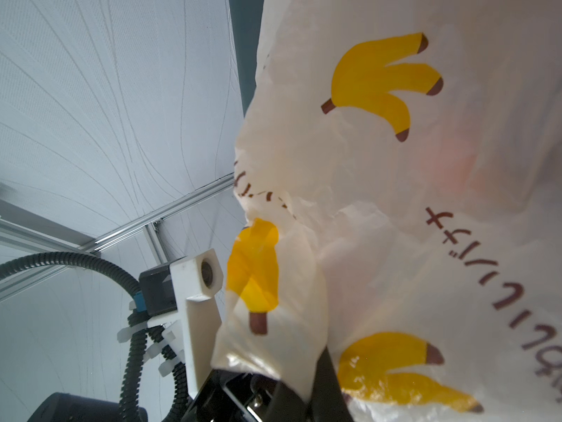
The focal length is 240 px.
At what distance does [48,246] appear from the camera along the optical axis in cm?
66.0

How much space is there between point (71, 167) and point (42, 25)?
282mm

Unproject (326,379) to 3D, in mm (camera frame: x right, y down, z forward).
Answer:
(14, 48, 73)

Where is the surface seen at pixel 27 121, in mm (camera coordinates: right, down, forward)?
(-439, -147, 458)

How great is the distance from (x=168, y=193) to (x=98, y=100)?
365 millimetres

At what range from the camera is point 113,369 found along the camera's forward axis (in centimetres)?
71.9

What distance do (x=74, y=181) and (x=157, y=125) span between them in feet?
0.733

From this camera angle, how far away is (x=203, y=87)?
1.912ft

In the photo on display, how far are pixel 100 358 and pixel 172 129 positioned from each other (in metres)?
0.627

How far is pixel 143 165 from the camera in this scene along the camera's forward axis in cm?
67.3

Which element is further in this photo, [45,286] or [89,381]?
[45,286]

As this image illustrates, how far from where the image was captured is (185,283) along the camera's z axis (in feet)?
0.609

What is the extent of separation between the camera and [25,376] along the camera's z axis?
0.713 meters

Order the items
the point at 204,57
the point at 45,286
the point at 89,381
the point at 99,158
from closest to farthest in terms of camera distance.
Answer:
the point at 204,57
the point at 99,158
the point at 89,381
the point at 45,286

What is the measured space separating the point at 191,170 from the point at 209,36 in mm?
395

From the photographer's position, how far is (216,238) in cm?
86.2

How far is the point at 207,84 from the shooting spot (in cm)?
58.2

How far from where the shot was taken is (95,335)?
2.448 feet

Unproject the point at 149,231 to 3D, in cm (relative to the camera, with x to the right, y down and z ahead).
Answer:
(-43.1, 6.3, 83.7)

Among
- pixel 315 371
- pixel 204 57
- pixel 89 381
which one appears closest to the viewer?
pixel 315 371

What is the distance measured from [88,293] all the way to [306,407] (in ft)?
3.081

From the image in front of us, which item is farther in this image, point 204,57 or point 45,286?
point 45,286

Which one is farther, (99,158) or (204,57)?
(99,158)
